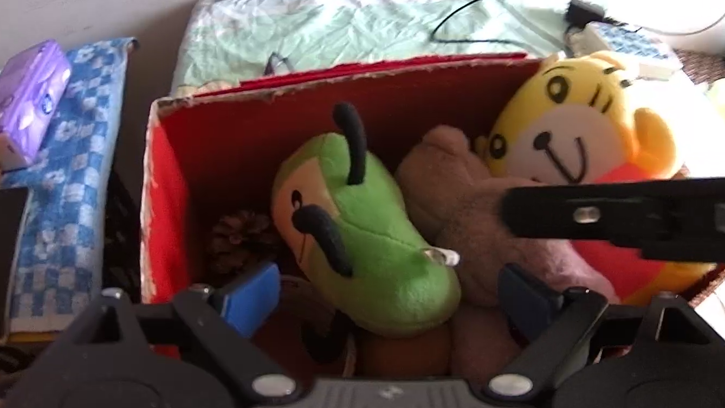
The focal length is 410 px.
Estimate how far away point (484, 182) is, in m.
0.222
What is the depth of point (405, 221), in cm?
19.6
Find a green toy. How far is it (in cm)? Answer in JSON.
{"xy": [398, 269], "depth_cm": 17.1}
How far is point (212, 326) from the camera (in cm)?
7.6
